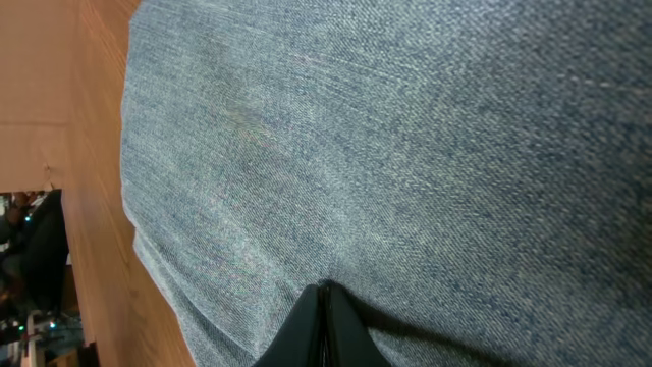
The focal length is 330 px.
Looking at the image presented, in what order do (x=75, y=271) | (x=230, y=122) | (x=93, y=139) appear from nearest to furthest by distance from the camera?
(x=230, y=122) → (x=93, y=139) → (x=75, y=271)

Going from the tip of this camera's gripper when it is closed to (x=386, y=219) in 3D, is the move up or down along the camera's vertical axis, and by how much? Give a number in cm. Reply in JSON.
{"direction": "up", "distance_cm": 2.4}

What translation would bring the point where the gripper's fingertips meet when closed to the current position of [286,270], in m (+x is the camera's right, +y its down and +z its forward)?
(-0.013, -0.002, 0.029)

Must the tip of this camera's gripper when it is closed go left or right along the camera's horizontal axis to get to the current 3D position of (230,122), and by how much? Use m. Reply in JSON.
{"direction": "left", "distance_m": 0.041}

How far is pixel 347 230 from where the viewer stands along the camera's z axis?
0.349 feet

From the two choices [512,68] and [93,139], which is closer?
[512,68]

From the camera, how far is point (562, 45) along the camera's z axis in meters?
0.07

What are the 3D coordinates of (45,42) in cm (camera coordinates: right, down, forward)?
(-45.1, -22.7, 53.2)

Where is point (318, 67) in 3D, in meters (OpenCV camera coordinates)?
(-0.002, -0.040, 0.114)

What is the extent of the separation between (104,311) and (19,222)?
165.4 cm

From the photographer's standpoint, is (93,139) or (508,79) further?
(93,139)

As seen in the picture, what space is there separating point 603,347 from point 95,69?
1.744 ft

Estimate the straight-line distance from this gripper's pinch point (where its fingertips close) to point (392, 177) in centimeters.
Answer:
4.1

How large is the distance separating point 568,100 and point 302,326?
0.07 metres

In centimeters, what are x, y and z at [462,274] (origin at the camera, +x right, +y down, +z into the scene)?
(3.5, 2.4, 8.4)

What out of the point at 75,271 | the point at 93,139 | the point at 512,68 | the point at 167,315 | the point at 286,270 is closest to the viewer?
the point at 512,68

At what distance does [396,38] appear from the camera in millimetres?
96

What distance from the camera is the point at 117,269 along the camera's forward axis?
0.34 m

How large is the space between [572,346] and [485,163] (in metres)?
0.04

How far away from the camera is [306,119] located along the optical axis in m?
0.12

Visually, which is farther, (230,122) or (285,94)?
(230,122)

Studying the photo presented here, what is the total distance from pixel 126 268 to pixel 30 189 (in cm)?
53.1

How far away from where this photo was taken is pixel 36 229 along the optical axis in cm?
152.0

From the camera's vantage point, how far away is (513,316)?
0.253ft

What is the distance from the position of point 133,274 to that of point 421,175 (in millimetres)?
307

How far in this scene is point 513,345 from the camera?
3.05 inches

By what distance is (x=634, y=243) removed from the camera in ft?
0.21
